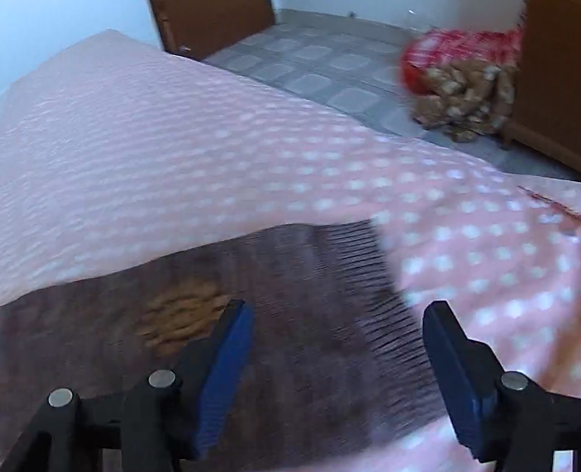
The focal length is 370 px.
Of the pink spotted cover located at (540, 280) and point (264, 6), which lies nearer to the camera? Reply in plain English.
Between the pink spotted cover located at (540, 280) and point (264, 6), the one closer to the camera is the pink spotted cover located at (540, 280).
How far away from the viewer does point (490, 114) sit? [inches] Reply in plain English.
From where the picture was taken, point (490, 114) is about 37.8 inches away.
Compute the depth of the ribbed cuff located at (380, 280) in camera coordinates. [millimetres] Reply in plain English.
The distance between the lens and the ribbed cuff located at (380, 280) is 169 millimetres.
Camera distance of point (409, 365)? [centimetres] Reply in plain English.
Measured from the camera, point (409, 365) is 14.0 centimetres away.
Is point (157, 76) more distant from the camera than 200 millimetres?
Yes.
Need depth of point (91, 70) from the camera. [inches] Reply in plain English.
The camera is separated from point (91, 70) by 21.2 inches.
